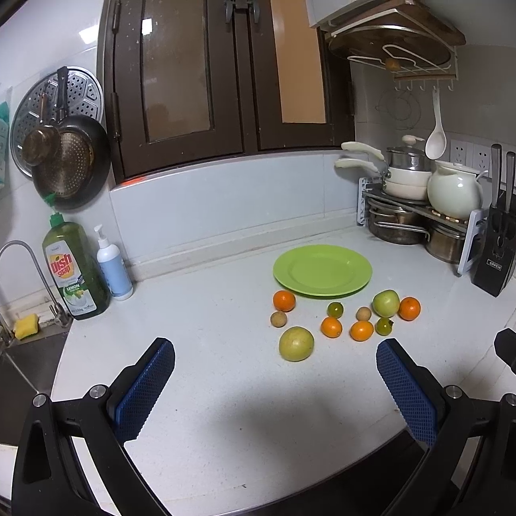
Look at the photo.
Counting items across the picture from one side, which side, right or left, should you count from for the yellow-green pomelo to be counted after the green apple? right
If the robot grabbed at the view's centre and missed the green apple, on which side of the green apple did that attempt land, left or right? left
If I exchange the positions of the dark green fruit at x=384, y=326 and the yellow-green pomelo, which way does the yellow-green pomelo travel in this photo, left or right? right
From which side should air be blown at the dark green fruit at x=384, y=326 to move it toward the photo's middle, right or left? right
